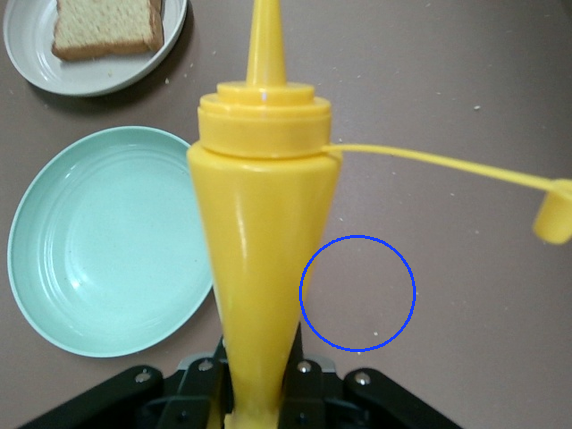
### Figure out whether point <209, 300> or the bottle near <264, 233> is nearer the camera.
The bottle near <264, 233>, I think.

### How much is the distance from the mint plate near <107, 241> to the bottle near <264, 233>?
Around 27.5 centimeters.

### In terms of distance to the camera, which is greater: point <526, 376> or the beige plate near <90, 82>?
The beige plate near <90, 82> is the farther one.

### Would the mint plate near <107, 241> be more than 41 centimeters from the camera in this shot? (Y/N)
N

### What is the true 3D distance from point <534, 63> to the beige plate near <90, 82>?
Just about 43.2 centimeters.

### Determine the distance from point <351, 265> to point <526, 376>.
Straight line: 15.2 centimeters.

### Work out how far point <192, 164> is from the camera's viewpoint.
The camera is 9.3 centimeters from point <192, 164>.

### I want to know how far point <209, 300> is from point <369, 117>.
Just about 21.8 centimeters.

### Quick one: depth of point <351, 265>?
29.0 centimeters, roughly.

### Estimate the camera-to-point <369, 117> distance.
Somewhere near 31.9 centimeters.

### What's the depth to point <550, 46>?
It's 31.5 centimeters away.

